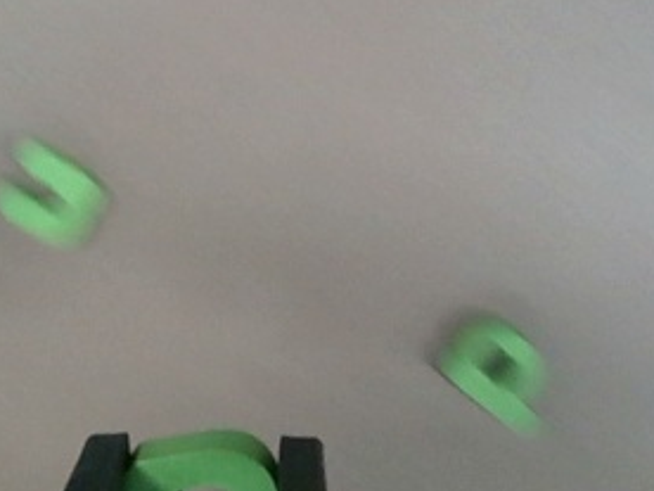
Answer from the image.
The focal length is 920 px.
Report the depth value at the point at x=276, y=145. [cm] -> 26.8 cm
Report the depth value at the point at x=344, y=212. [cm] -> 27.5 cm
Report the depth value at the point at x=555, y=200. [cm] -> 28.0 cm
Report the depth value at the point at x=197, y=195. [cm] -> 27.0 cm
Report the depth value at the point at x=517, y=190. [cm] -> 27.9 cm
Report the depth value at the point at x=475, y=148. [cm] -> 27.4 cm
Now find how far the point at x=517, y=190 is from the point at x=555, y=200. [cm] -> 1.2 cm
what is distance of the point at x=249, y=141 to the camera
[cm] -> 26.7 cm
